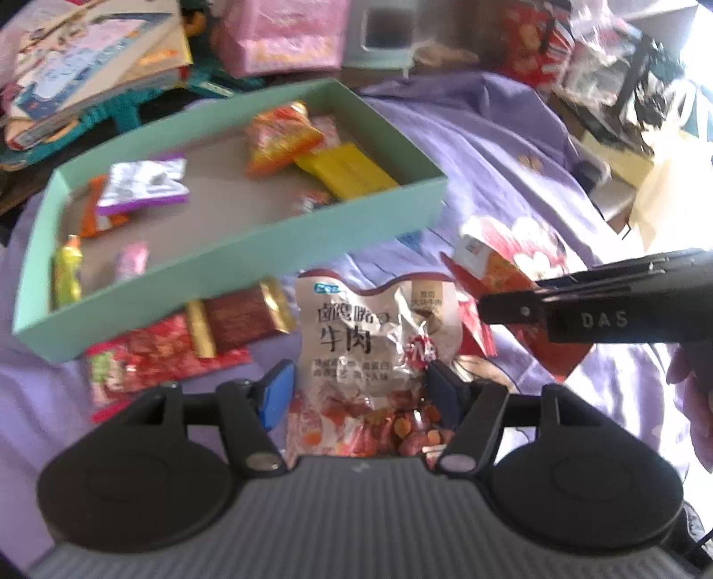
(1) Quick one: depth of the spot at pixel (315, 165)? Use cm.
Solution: about 31.2 centimeters
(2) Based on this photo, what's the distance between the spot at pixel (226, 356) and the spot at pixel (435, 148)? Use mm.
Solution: about 334 millimeters
